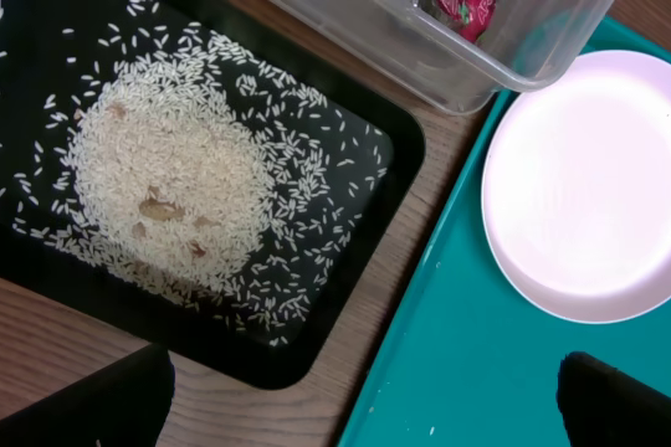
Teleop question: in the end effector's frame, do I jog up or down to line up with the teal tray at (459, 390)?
down
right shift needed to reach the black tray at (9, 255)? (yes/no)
no
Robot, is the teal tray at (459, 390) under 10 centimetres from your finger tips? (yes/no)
no
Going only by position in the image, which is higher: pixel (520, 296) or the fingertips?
pixel (520, 296)
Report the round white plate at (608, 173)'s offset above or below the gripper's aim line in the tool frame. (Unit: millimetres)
down: 22 millimetres
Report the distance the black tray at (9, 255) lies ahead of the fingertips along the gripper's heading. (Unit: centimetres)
13.6 centimetres
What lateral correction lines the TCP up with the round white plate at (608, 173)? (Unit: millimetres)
right: 175 millimetres
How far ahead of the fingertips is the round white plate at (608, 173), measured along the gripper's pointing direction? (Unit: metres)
0.208 metres
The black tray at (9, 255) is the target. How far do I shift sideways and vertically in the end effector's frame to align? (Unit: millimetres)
left: 215 millimetres; down: 50 millimetres
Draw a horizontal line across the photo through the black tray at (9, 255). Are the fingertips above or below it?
below
